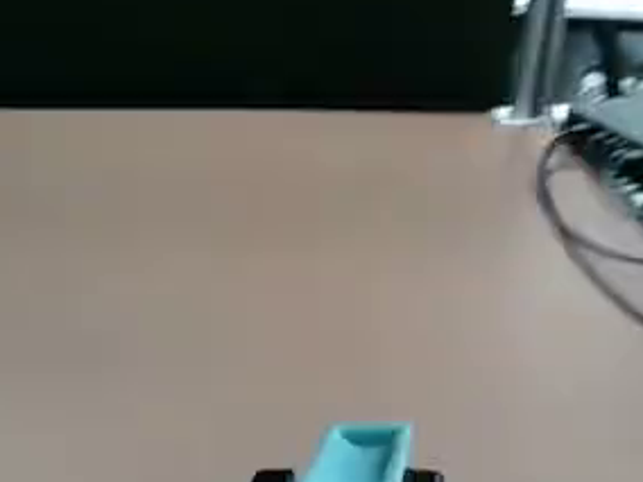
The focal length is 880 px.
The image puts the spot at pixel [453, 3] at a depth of 1071 mm.
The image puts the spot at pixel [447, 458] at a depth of 572 mm.
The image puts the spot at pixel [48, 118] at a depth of 1050 mm.
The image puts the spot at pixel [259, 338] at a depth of 682 mm.
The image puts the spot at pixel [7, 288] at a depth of 726 mm.
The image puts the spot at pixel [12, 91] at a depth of 1063 mm.
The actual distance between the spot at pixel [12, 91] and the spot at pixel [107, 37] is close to 131 mm.
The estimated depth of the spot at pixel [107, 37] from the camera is 1042 mm.
